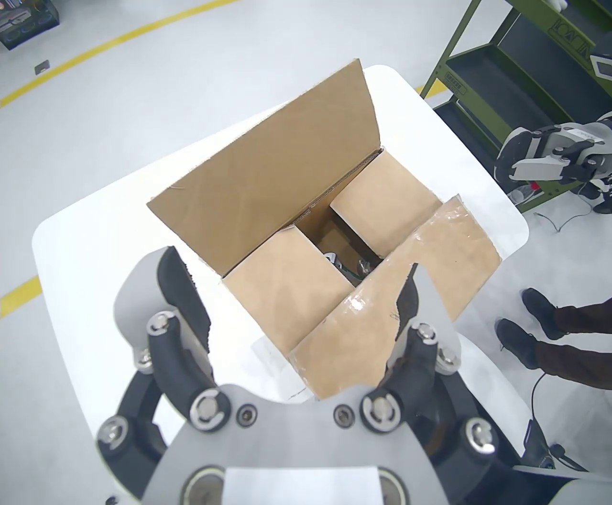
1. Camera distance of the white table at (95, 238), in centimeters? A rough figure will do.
Looks like 46 cm.
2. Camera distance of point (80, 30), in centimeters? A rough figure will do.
Looks like 146 cm.
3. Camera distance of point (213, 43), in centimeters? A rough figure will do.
Looks like 143 cm.
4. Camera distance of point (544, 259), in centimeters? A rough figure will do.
Looks like 112 cm.
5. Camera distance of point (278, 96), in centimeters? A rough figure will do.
Looks like 133 cm.
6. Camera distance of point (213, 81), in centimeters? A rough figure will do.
Looks like 135 cm.
